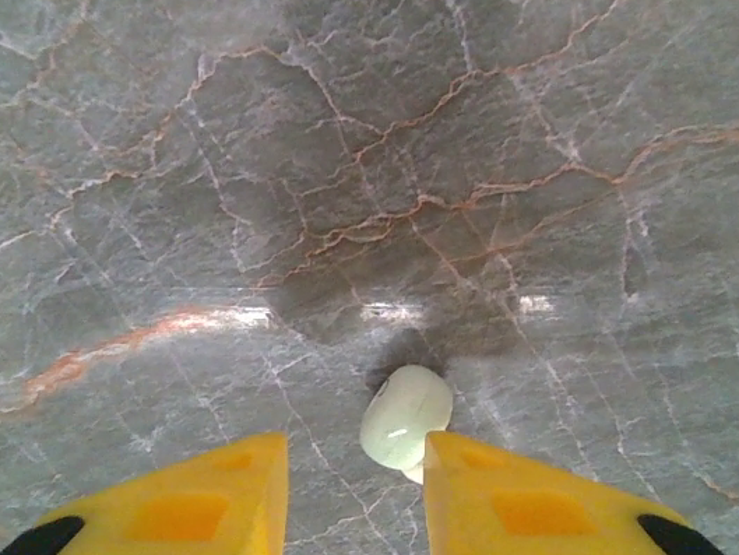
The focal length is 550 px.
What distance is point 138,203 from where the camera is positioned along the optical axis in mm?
102

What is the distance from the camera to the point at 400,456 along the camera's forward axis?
10.7 cm

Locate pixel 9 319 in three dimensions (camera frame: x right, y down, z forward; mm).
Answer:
(-78, 9, 116)

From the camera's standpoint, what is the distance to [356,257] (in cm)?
10.3

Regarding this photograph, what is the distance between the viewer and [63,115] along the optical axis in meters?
0.095

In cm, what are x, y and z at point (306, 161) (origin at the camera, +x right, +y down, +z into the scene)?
(-1.1, -2.1, 9.6)

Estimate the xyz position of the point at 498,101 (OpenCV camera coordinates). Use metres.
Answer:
(0.021, -0.029, 0.089)

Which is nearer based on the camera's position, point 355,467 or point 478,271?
point 478,271

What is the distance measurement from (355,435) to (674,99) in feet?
0.292

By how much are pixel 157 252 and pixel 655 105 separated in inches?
3.65

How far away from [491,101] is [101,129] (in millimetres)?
69

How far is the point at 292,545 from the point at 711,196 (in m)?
0.121

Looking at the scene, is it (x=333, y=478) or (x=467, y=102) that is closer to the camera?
(x=467, y=102)

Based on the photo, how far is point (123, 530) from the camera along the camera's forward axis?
0.063 m

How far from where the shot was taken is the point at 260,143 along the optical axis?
95 millimetres

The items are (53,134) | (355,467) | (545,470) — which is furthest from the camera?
(355,467)

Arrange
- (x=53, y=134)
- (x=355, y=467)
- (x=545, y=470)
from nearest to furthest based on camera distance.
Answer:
1. (x=545, y=470)
2. (x=53, y=134)
3. (x=355, y=467)

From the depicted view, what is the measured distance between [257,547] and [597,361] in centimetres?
7.3

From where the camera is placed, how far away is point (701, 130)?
0.089 metres

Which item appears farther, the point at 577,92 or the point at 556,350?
the point at 556,350

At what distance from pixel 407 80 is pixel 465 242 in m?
0.031

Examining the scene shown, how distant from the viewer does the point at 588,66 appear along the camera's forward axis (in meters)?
0.085

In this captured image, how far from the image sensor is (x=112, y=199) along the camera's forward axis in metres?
0.102
